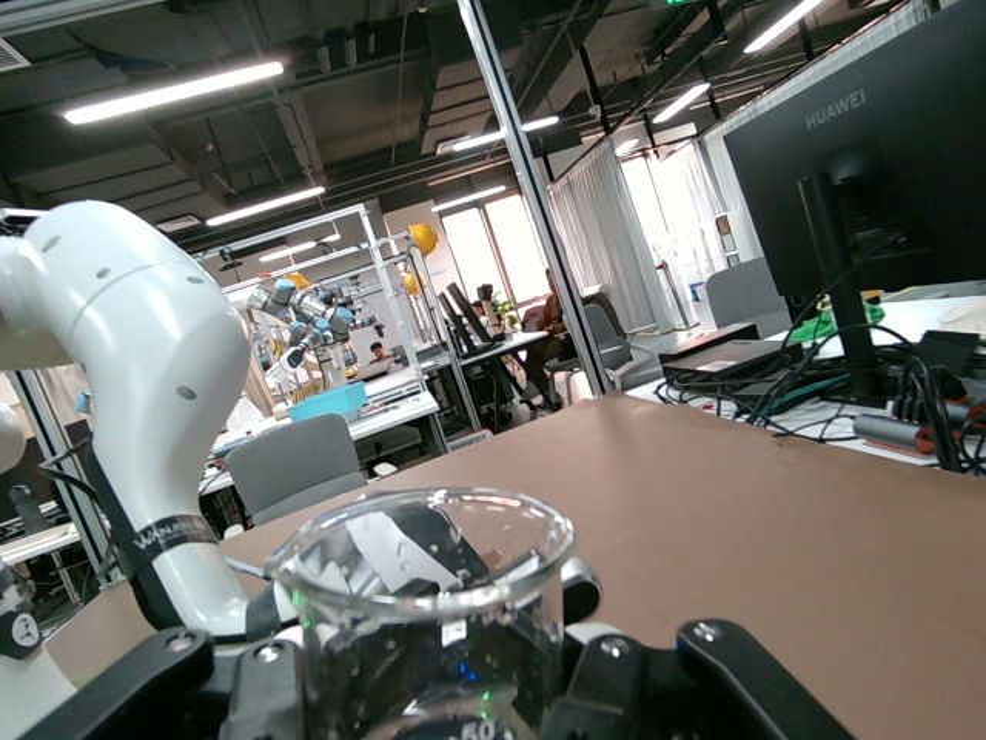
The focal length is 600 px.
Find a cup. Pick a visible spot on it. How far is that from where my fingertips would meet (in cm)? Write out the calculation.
Where the fingertips would meet: pixel (457, 589), depth ≈ 16.4 cm
Cup: pixel (473, 566), depth ≈ 13.5 cm
Ahead = object depth - fingertip depth = 13.5 - 16.4 = -2.9 cm
Right of the fingertips ≈ 0.6 cm
Down from the fingertips ≈ -1.6 cm
Straight-line distance = √(ahead² + right² + down²) = √((-2.9)² + 0.6² + (-1.6)²) = 3.4 cm
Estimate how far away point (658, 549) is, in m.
0.619
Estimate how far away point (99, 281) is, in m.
0.414
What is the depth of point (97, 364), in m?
0.395
